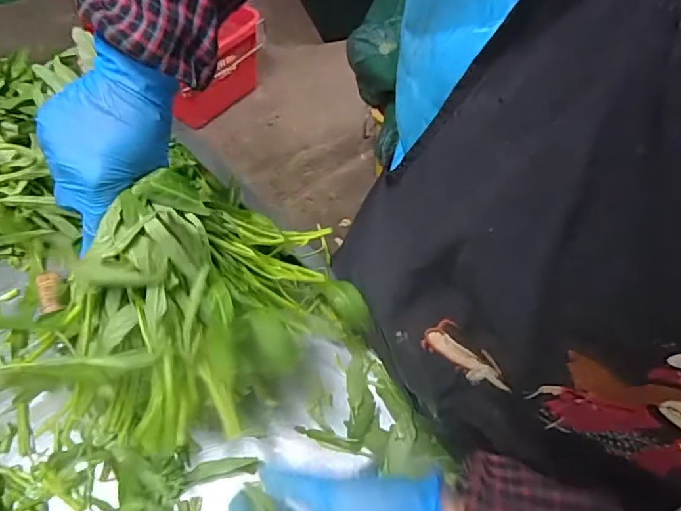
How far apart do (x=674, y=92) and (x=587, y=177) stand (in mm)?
37

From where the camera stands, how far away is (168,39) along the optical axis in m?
0.30

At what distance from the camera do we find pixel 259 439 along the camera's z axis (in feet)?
1.50

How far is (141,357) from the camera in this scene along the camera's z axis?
345mm

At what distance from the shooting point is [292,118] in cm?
187.7

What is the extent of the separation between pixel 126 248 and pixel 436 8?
24.1 cm

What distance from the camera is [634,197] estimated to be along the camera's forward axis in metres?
0.17

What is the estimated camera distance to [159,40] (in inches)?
11.87

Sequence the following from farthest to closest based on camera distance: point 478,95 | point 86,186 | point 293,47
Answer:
point 293,47 → point 86,186 → point 478,95

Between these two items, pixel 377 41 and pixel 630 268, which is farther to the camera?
pixel 377 41

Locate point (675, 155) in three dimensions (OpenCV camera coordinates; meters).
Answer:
(0.099, -0.030, 0.150)

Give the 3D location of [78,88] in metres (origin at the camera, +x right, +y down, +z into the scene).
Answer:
(-0.178, -0.113, 0.331)

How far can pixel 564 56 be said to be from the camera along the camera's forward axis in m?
0.18

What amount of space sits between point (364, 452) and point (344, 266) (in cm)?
17.6

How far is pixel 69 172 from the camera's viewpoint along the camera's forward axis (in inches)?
13.05

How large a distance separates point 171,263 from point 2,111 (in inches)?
17.20

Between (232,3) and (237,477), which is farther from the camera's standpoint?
(237,477)

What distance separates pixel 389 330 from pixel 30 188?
445mm

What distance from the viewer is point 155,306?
344mm

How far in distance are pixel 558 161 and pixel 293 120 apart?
1772mm

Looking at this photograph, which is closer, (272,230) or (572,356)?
(572,356)

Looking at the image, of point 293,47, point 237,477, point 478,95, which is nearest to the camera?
point 478,95

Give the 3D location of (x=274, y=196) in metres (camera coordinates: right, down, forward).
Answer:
(-0.224, -0.199, 1.667)
